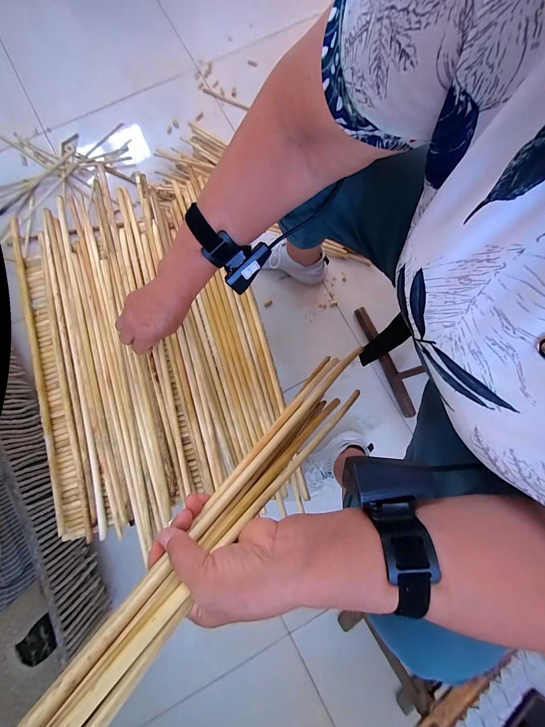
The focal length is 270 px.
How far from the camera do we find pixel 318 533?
0.22 meters

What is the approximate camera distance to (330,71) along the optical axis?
0.18m

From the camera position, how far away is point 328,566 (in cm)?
20.0

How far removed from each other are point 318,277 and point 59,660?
3.072 feet

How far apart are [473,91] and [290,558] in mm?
306

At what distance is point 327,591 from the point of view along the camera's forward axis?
0.640ft

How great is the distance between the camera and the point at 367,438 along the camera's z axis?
28.13 inches

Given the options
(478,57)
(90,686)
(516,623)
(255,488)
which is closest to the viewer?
(478,57)

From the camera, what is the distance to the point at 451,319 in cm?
20.1

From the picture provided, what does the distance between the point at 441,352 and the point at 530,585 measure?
6.58 inches

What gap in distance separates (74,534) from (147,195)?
0.55 metres

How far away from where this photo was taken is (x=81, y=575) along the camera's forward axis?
0.58 meters

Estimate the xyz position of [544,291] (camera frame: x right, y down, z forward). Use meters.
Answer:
(0.145, -0.038, 0.149)

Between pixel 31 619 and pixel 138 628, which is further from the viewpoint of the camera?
pixel 31 619

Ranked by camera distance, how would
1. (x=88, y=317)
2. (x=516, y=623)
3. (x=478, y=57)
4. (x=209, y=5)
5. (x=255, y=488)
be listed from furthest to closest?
(x=209, y=5) > (x=88, y=317) > (x=255, y=488) > (x=516, y=623) > (x=478, y=57)

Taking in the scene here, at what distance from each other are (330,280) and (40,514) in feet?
2.82

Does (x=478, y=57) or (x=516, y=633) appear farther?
(x=516, y=633)

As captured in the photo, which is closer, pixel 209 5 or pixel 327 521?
pixel 327 521

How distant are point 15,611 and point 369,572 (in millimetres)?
607

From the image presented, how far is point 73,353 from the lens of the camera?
0.43m

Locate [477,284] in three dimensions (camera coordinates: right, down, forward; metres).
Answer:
(0.129, -0.050, 0.174)

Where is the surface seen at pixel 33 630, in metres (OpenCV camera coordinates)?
(-0.403, 0.447, 0.460)

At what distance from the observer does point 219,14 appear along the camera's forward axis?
3.335 ft
